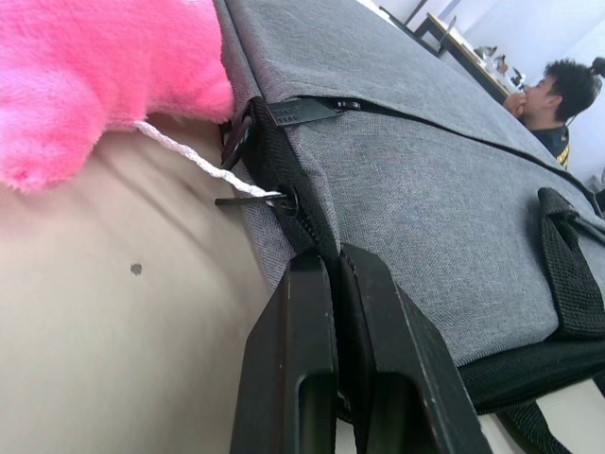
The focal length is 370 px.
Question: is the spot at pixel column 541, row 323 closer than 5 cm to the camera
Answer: No.

